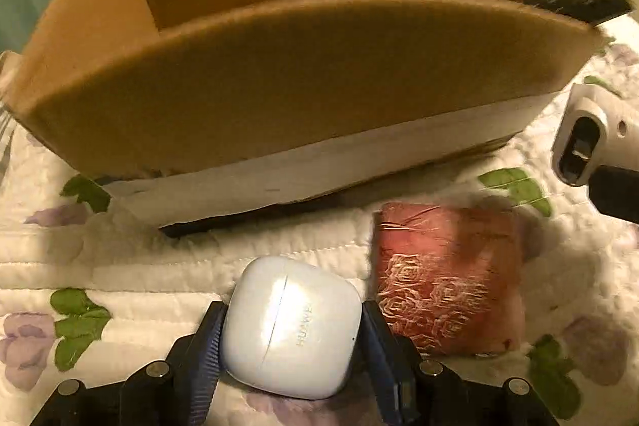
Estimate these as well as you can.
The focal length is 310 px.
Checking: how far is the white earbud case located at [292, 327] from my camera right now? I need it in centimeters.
Measured from the camera, the white earbud case located at [292, 327] is 9.4 cm away.

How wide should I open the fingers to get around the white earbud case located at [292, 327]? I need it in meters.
The breadth of the white earbud case located at [292, 327] is about 0.043 m.

